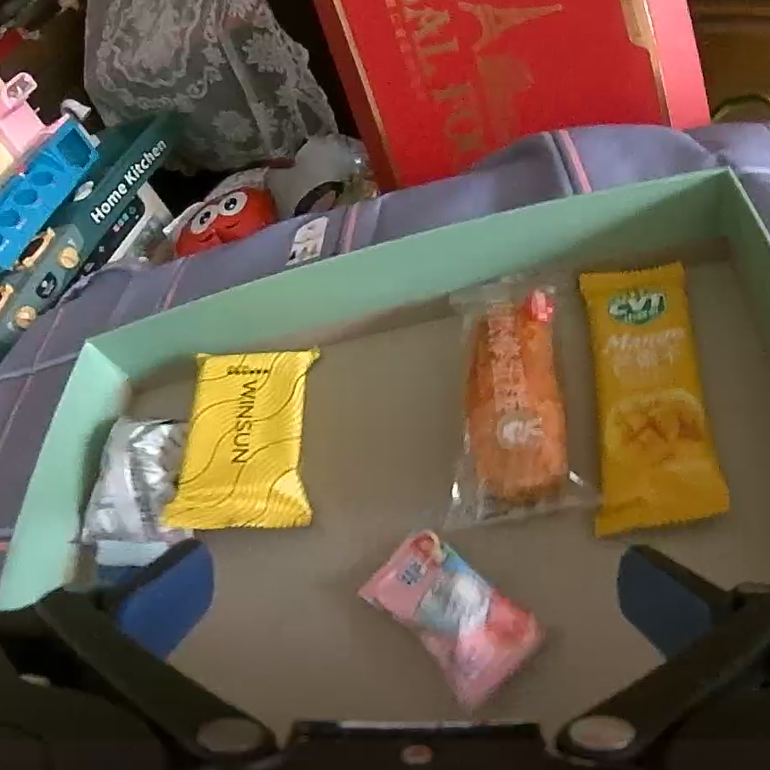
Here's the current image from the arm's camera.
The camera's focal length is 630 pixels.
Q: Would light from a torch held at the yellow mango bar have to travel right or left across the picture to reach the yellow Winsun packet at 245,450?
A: left
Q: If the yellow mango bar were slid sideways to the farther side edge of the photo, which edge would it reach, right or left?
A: left
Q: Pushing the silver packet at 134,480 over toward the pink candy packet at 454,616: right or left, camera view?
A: right
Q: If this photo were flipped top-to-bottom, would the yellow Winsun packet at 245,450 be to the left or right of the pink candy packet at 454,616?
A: left
